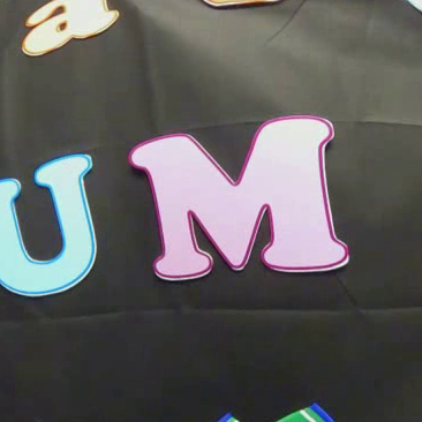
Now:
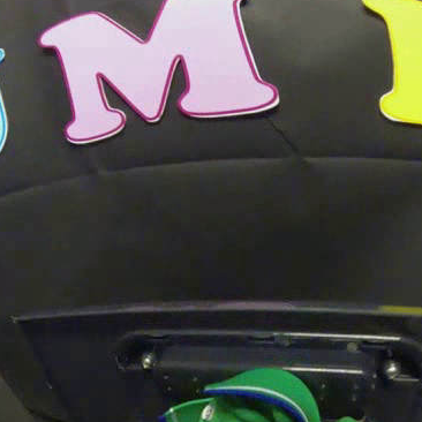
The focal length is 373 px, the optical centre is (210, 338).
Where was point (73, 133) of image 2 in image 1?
[162, 268]
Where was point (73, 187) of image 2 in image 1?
[155, 318]
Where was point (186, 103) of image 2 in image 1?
[268, 255]
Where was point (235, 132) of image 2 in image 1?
[307, 283]
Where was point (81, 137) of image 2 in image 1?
[169, 274]
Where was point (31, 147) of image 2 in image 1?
[119, 273]
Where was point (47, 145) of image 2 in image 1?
[135, 275]
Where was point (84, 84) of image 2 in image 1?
[176, 221]
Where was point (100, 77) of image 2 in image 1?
[191, 216]
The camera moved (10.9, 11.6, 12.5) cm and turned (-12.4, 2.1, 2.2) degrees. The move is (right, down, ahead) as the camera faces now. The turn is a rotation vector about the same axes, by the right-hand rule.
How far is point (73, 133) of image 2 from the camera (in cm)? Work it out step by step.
Match in image 1: (162, 268)
Lens distortion: too large to triangulate
Depth by eye ≈ 51.4 cm
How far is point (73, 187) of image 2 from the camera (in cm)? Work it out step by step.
Match in image 1: (155, 318)
Lens distortion: too large to triangulate
Depth by eye ≈ 58.7 cm
